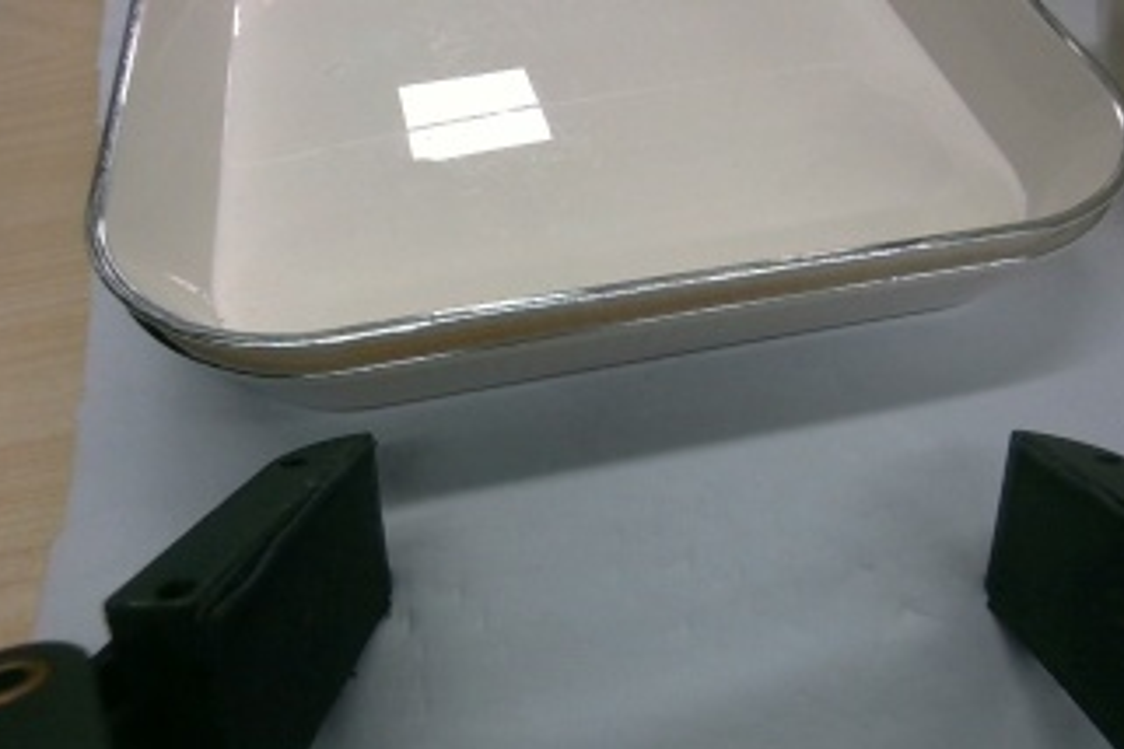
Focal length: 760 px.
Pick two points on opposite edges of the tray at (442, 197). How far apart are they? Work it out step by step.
True span ≈ 13.6 cm
Opposite edges: (92, 204), (1104, 204)
Span in pixels = 1104 − 92 = 1012 px
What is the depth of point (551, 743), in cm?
9.1
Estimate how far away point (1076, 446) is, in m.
0.083
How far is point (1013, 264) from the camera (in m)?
0.108
